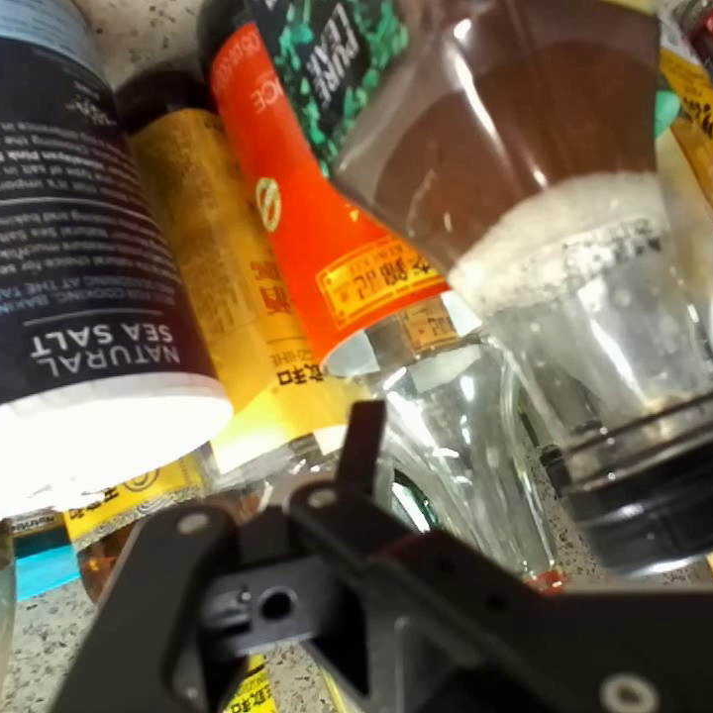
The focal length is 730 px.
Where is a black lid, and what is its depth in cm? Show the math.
Pixel: (693, 503)
Edges: (667, 460), (705, 553)
Apparent size = √((705 − 667)² + (553 − 460)²) = 100 px
Physical size ≈ 1.7 cm
Depth = focal length × physical size / apparent size = 730 × 1.7 / 100 = 12.4 cm
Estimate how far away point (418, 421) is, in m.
0.271
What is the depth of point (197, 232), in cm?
25.4
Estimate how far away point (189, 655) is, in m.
0.084
